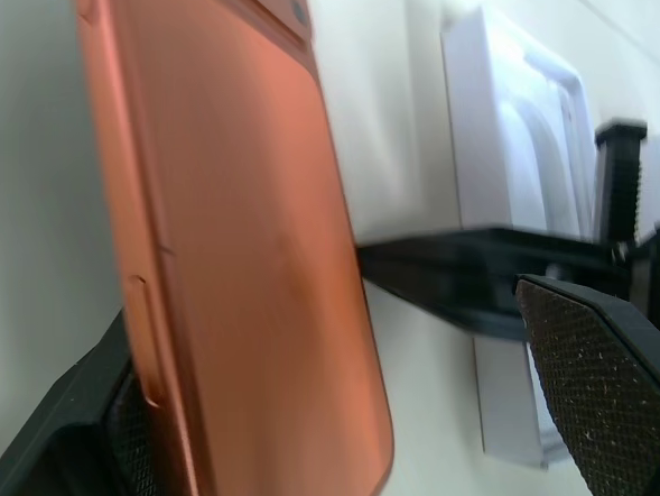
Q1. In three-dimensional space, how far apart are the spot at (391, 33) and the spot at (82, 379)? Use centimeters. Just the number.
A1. 18.8

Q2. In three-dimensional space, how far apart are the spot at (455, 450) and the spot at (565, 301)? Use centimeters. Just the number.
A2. 11.7

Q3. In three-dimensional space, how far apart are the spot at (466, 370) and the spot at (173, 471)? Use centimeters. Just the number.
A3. 14.9

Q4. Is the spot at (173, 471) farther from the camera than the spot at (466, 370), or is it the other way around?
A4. spot at (466, 370)

